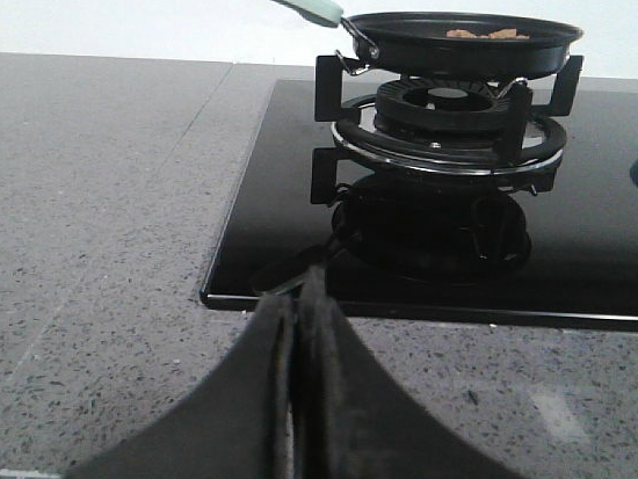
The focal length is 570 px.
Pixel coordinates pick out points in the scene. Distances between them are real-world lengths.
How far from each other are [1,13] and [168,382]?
2.147 feet

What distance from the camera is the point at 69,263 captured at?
0.278m

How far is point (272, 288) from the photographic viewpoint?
0.261 metres

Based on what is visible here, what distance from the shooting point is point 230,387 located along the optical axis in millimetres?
81

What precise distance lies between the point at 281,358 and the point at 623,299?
22.6 cm

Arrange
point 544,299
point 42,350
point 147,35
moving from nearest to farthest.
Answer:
1. point 42,350
2. point 544,299
3. point 147,35

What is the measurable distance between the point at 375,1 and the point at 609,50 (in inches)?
11.43

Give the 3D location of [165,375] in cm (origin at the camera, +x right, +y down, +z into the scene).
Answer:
(-5.7, 5.0, 21.4)

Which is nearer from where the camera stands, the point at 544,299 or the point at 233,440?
the point at 233,440

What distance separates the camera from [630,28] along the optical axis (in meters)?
0.678

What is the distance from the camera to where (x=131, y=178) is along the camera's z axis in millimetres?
374

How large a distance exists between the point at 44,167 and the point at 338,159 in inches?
7.97

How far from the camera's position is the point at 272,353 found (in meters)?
0.094

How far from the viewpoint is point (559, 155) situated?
0.420 m

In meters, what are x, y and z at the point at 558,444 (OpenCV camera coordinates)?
(0.079, 0.067, 0.196)

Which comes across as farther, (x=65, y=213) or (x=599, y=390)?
(x=65, y=213)

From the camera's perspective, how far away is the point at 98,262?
280 millimetres

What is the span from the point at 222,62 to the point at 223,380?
2.212 ft

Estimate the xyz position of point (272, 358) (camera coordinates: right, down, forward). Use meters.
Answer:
(-0.007, 0.019, 0.092)

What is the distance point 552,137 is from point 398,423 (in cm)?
40.6

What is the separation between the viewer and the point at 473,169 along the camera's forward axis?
0.380m

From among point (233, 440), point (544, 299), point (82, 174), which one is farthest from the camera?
point (82, 174)

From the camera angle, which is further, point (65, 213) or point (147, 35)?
point (147, 35)
